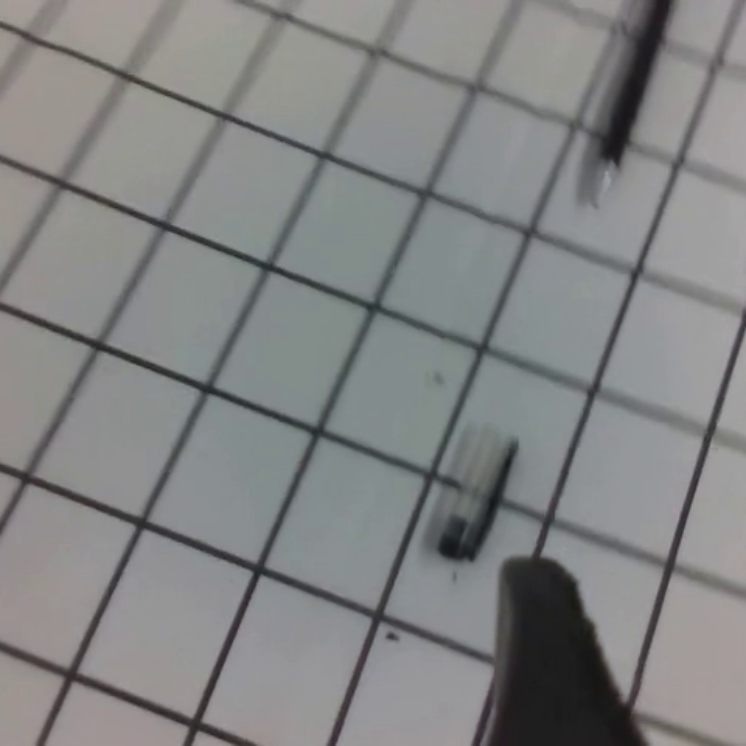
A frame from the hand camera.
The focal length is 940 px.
How long is it, the cap @ x=473, y=491 (mm)?
48 millimetres
What's the cap @ x=473, y=491's width (mm)?
19 millimetres
